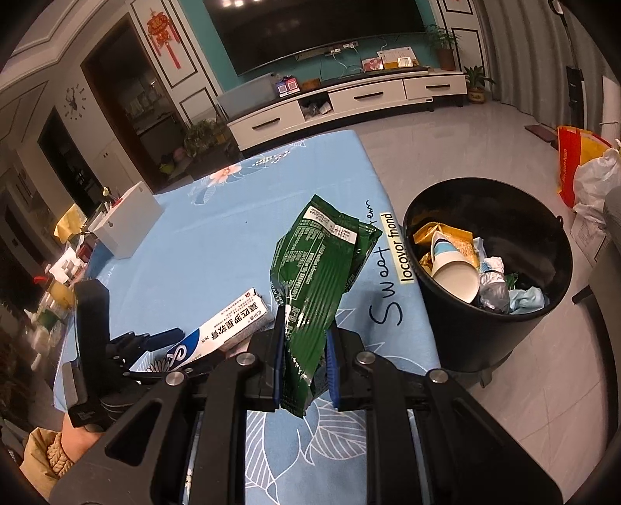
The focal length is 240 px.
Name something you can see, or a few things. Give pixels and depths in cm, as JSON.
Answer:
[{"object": "black trash bin", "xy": [472, 333], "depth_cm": 17.6}, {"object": "TV cabinet", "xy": [349, 105], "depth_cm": 157.1}, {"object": "crumpled green foil wrapper", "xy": [318, 272], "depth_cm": 11.9}, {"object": "white box", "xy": [128, 225], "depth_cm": 48.9}]

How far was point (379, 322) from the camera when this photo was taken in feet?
0.657

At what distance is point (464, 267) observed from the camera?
19.1cm

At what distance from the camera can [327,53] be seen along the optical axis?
146.3 centimetres

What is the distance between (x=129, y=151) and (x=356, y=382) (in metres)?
3.218

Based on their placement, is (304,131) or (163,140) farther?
(163,140)

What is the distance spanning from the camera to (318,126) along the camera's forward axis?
1745mm

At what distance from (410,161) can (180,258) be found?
3.836 ft

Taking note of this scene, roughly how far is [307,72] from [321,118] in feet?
1.613

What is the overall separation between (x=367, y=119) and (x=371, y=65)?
1.771 feet

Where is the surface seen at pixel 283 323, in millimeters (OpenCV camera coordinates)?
(-10, 31, 103)

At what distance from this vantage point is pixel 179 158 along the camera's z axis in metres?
3.060

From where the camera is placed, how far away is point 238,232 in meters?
0.374

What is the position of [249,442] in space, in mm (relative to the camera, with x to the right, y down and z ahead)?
(-50, 165, 156)

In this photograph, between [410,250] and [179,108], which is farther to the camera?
[179,108]

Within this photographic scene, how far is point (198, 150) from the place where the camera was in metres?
1.870

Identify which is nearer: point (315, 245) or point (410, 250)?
point (315, 245)

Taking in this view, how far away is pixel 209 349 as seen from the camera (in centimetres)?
21.0
